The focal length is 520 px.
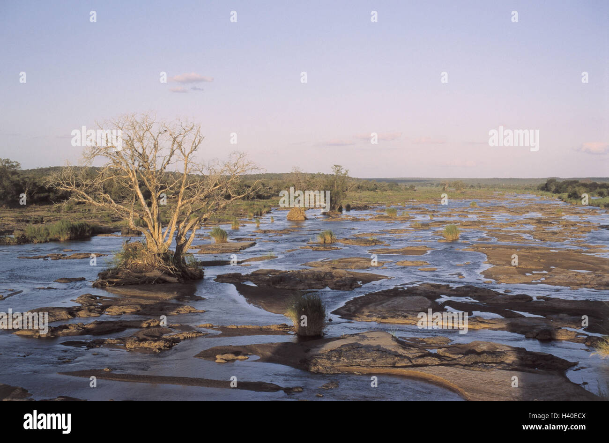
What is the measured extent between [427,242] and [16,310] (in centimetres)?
2137

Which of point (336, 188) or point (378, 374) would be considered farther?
point (336, 188)

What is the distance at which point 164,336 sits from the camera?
10.9 metres

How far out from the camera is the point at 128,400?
25.1 ft

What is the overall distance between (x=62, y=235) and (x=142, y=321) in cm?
1982

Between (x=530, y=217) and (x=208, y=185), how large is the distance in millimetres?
38070

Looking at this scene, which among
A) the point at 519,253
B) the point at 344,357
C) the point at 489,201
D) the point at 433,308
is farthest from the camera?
the point at 489,201

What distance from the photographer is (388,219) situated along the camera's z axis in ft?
150

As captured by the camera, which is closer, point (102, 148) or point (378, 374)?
point (378, 374)

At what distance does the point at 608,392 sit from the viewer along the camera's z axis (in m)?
7.62

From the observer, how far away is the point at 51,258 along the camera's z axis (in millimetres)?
22266

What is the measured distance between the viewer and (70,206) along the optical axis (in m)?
45.2

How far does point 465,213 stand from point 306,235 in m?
26.1

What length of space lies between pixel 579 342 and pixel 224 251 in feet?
55.7

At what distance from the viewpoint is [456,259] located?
22.7 meters

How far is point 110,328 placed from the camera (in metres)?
11.5

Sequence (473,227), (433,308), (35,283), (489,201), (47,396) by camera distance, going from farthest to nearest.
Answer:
1. (489,201)
2. (473,227)
3. (35,283)
4. (433,308)
5. (47,396)

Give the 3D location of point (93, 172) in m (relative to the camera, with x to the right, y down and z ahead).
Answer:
(-24.21, -5.62, 59.69)

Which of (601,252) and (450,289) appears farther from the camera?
(601,252)

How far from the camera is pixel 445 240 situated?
29.6 m

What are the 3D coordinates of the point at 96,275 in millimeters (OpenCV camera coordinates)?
(-7319, 1889, 18328)
